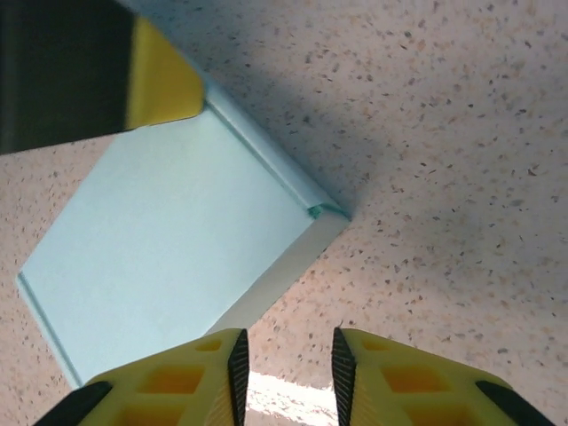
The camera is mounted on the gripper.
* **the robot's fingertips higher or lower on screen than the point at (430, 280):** lower
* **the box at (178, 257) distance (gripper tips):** 7.4 cm
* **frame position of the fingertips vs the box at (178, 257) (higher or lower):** lower
